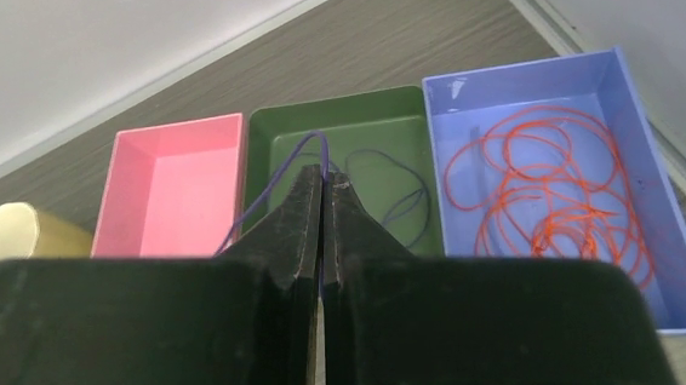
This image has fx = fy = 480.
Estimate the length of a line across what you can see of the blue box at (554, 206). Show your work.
Real size: about 17.9 cm
Opposite edges: (443, 224), (672, 188)
Size in pixels = sqrt((672 - 443)^2 + (224 - 188)^2) = 232 px
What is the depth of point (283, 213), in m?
0.104
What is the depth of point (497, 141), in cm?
46.1
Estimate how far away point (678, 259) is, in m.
0.335
